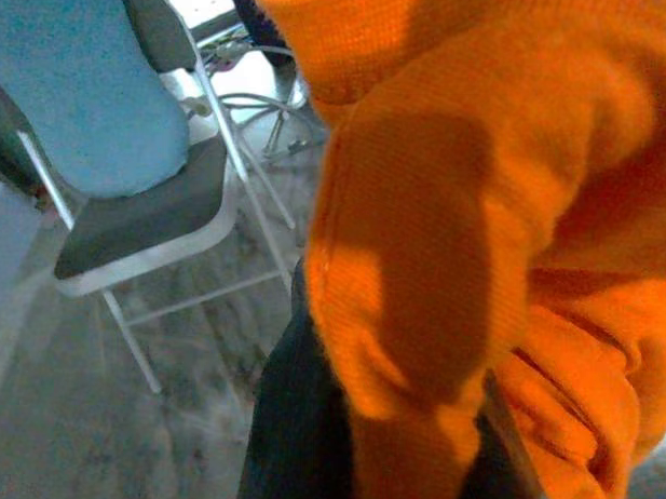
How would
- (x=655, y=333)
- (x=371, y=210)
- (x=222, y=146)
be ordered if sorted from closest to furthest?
(x=371, y=210)
(x=655, y=333)
(x=222, y=146)

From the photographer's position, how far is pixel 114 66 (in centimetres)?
78.7

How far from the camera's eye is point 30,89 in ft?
2.616

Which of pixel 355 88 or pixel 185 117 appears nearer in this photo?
pixel 355 88

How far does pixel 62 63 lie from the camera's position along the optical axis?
78.1 cm

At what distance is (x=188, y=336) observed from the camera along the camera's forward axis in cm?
109.7

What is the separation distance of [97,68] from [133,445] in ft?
2.547

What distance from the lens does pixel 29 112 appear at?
0.813 metres

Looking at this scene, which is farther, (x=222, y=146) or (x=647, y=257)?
(x=222, y=146)

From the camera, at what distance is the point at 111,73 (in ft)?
2.592

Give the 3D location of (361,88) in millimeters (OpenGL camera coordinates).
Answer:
(5, 26, -70)

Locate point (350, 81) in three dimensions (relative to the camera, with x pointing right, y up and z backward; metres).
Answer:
(0.003, 0.027, -0.070)

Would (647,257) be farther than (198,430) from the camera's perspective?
No

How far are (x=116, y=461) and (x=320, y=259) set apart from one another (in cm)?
109.9

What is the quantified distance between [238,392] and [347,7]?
0.983m

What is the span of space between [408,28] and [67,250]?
920 millimetres

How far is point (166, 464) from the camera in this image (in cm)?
90.2

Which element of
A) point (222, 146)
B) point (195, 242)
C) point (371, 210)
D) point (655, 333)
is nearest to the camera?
point (371, 210)

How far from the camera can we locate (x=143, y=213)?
0.828 metres

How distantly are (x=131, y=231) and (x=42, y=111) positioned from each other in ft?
0.935

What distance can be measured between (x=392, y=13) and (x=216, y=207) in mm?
740

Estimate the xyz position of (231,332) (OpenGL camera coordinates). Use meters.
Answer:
(-0.248, -0.202, -1.066)

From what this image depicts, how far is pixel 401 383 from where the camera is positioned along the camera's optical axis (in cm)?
5.7
